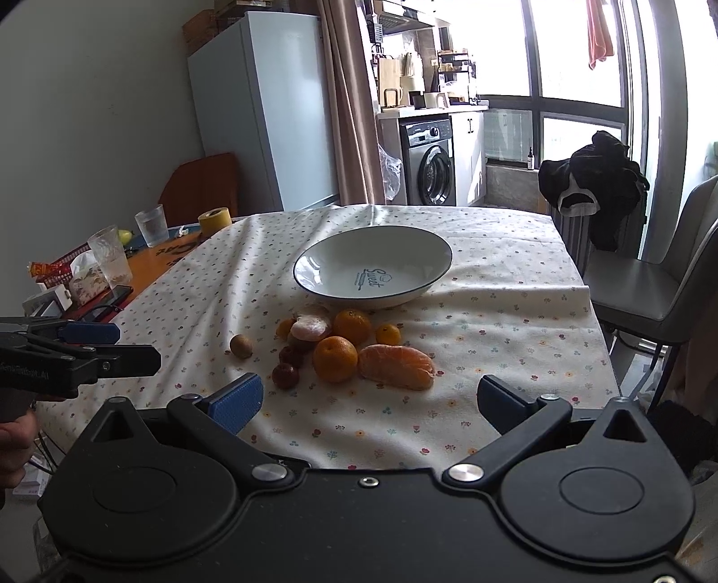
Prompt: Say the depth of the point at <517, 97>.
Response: Approximately 228.8 centimetres.

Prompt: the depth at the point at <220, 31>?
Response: 98.5 centimetres from the camera.

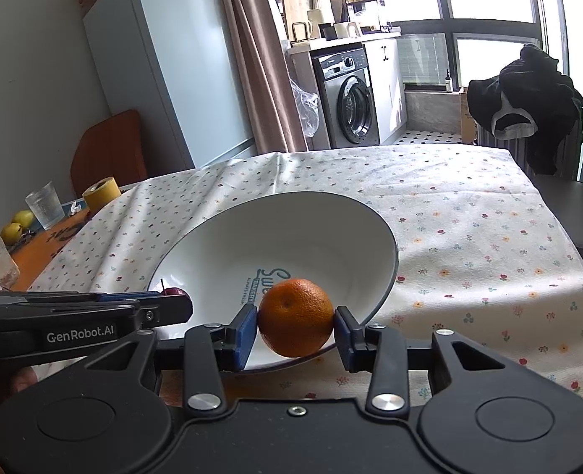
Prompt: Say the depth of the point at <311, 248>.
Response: Approximately 28.9 centimetres.

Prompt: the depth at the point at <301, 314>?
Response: 12.7 centimetres from the camera.

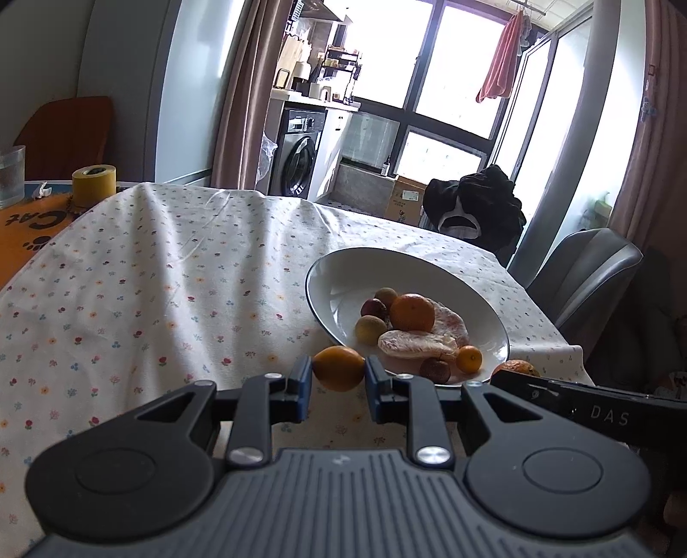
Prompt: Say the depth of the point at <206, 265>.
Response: Approximately 32.6 centimetres.

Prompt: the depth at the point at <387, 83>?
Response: 245.1 centimetres from the camera.

